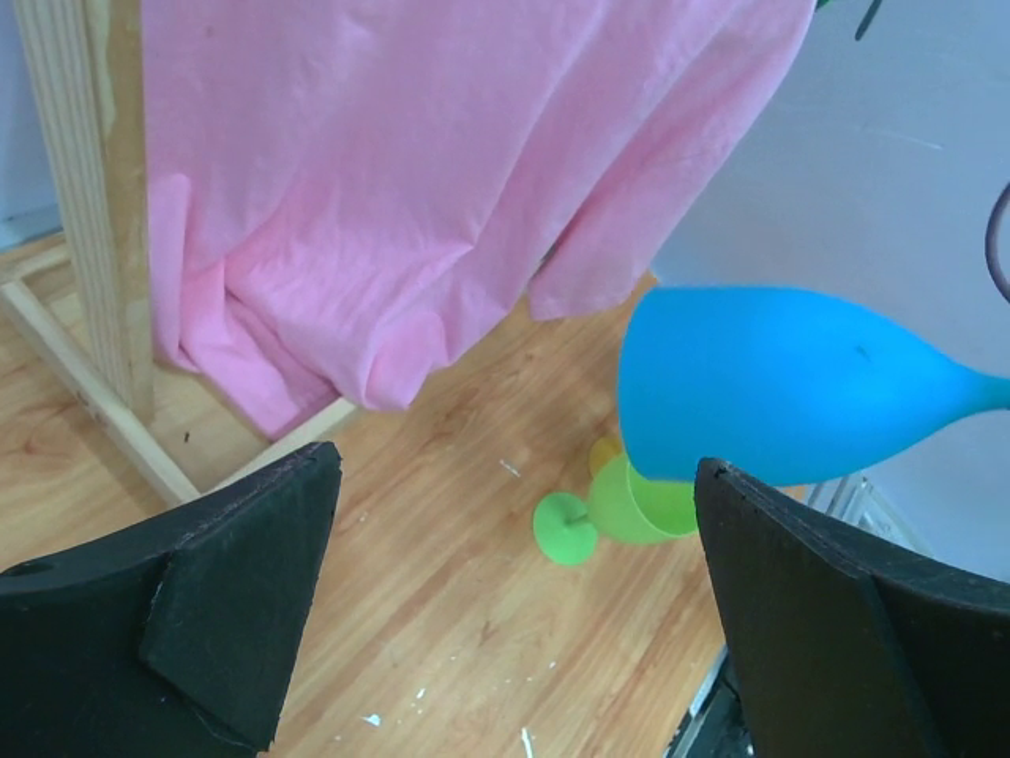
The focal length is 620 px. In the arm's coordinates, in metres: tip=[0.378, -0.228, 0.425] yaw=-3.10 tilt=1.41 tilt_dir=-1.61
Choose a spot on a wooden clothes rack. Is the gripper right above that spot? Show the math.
Wooden clothes rack: pixel (82, 43)
Going straight down, the gripper lands at: (292, 641)
Error right in the picture ~ -0.137 m
Error up in the picture ~ 0.130 m
Picture right, in the arm's axes = (cos(yaw), sin(yaw)) = (cos(-3.10), sin(-3.10)) = (-0.999, -0.042)
Picture up, in the arm's axes = (-sin(yaw), cos(yaw)) = (0.042, -0.999)
Move = error right * picture right + error up * picture up = -0.137 * (-0.999, -0.042) + 0.130 * (0.042, -0.999) = (0.142, -0.124) m
Goal = tip + move = (0.378, -0.228) + (0.142, -0.124) = (0.520, -0.352) m
Distance to move = sqrt(0.142**2 + (-0.124)**2) = 0.189 m
Lined up (within 0.02 m)? 0.189 >= 0.02, so no
